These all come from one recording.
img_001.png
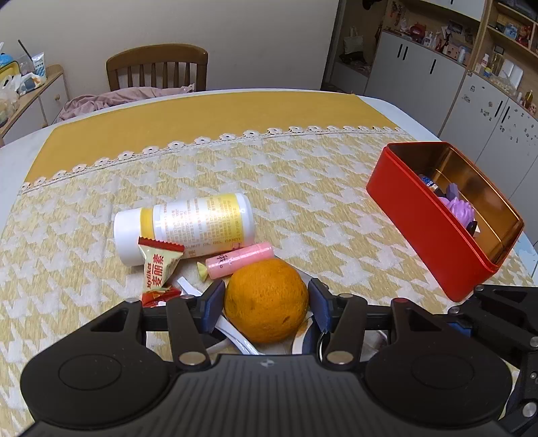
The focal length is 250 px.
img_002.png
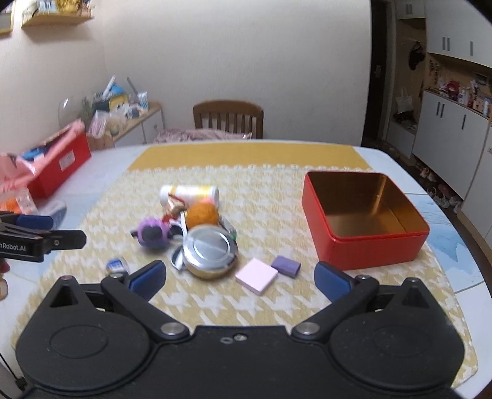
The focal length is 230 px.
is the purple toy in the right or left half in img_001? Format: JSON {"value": "right"}
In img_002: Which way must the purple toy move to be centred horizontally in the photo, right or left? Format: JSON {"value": "right"}
